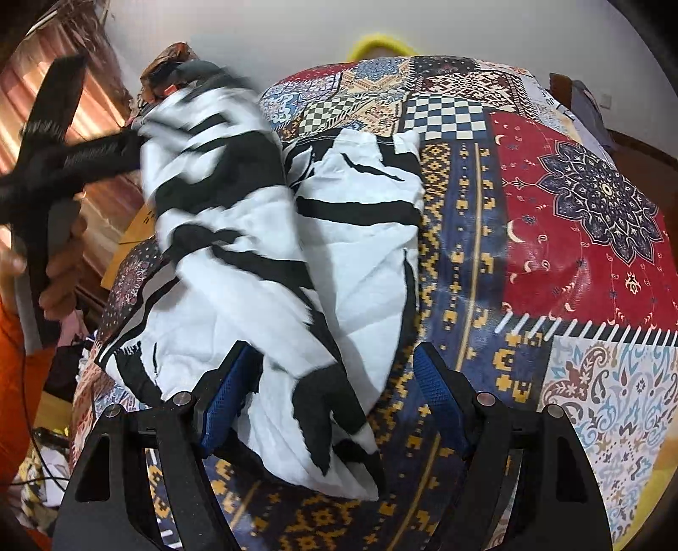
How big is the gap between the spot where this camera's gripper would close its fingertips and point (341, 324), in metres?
0.015

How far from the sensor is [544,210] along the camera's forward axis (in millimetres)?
119

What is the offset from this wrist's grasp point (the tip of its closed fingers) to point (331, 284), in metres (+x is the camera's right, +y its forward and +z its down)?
(-0.001, 0.010, -0.035)

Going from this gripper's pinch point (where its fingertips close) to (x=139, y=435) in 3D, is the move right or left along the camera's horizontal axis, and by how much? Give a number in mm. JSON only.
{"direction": "left", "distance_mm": 61}

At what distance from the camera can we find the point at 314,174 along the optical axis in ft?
0.597

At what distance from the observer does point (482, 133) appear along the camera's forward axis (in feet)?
0.576

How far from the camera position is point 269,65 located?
108.0cm

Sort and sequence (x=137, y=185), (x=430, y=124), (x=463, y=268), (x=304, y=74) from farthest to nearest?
(x=137, y=185), (x=304, y=74), (x=430, y=124), (x=463, y=268)

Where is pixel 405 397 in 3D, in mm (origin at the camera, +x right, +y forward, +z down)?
(39, 123, 60)

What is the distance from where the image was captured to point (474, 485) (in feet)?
0.128

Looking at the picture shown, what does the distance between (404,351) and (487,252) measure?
74mm

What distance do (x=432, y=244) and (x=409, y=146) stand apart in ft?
0.286

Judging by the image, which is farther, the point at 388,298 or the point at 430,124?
the point at 430,124

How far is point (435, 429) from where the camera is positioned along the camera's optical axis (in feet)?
0.355

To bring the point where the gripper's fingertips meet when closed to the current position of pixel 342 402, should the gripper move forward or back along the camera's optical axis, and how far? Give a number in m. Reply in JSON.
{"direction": "back", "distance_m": 0.039}

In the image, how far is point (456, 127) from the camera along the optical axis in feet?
0.630

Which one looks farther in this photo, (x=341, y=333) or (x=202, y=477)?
(x=341, y=333)

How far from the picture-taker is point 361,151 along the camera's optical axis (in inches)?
7.36

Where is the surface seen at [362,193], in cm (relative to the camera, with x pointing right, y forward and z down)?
(2.0, 16.4, -5.8)

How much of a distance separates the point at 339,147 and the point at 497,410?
0.668 feet

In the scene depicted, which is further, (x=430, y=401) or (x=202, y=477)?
(x=430, y=401)

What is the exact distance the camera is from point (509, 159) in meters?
0.152

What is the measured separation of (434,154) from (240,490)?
26.4 cm

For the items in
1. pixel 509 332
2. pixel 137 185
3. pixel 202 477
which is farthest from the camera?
pixel 137 185

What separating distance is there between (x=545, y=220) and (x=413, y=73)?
48.7cm

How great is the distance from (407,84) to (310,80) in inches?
11.46

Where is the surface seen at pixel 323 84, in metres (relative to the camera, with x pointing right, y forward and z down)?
(-0.021, 0.501, -0.478)
